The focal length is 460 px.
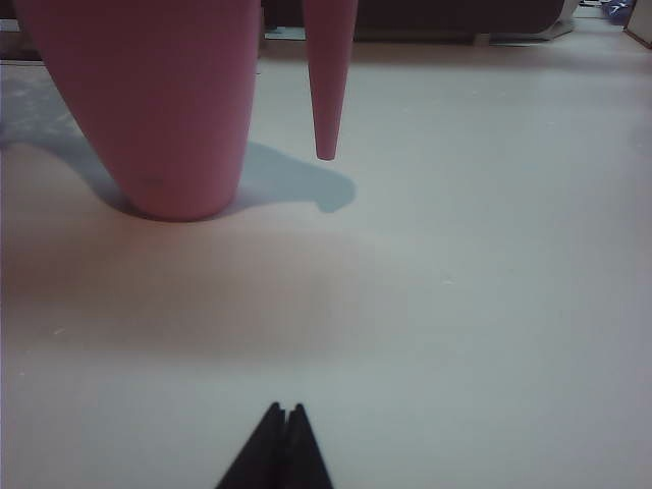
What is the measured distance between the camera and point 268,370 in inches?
9.64

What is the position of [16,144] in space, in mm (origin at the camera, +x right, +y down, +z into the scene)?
(-302, -95, 445)

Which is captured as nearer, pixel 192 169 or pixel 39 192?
pixel 192 169

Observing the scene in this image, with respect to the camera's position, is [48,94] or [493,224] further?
[48,94]

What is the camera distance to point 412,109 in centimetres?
51.9

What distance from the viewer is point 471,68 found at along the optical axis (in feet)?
2.07

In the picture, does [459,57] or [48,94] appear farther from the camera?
[459,57]

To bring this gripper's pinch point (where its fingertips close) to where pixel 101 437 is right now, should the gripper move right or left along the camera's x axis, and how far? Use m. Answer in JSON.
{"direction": "left", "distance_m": 0.098}

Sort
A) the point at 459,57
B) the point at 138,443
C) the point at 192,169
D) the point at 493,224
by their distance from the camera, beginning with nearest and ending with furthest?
1. the point at 138,443
2. the point at 192,169
3. the point at 493,224
4. the point at 459,57

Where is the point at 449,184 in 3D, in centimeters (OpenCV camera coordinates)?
(10.0, -4.9, 39.4)

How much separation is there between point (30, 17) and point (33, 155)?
0.25 metres

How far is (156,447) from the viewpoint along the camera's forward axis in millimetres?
212

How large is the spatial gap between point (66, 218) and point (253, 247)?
0.484 feet

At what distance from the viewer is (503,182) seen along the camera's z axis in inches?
15.59

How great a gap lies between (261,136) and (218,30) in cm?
22.8

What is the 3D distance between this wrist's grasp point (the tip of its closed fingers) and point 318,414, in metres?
0.14

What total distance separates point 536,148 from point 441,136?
3.53 inches

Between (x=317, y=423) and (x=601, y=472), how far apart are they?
0.13m

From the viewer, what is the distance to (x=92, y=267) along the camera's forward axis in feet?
1.01

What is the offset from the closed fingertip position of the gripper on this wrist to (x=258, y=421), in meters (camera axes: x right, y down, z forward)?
(-0.026, 0.048, 0.127)

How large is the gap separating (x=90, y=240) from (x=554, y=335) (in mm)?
309

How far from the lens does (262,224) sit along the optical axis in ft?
1.14

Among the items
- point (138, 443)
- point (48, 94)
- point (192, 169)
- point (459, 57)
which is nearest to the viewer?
point (138, 443)

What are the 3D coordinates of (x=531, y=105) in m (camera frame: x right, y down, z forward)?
(0.228, -0.157, 0.532)

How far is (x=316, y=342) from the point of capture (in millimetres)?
259

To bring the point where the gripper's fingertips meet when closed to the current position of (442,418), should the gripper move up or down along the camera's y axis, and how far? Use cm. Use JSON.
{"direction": "down", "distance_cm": 4.7}

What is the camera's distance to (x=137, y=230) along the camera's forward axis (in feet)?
1.11
